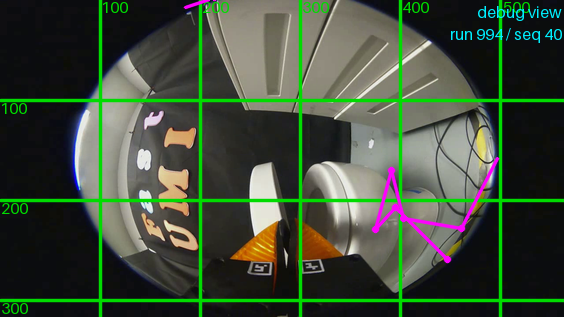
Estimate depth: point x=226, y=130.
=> 87.6 cm
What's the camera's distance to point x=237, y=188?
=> 84.9 cm
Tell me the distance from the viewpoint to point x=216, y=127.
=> 87.3 cm
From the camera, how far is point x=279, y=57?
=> 15.7 cm
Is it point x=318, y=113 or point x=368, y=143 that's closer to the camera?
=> Point x=318, y=113
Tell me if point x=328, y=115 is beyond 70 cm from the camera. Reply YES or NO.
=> NO
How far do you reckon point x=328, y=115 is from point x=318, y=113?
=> 2.7 cm
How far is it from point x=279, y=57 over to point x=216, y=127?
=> 86.3 cm
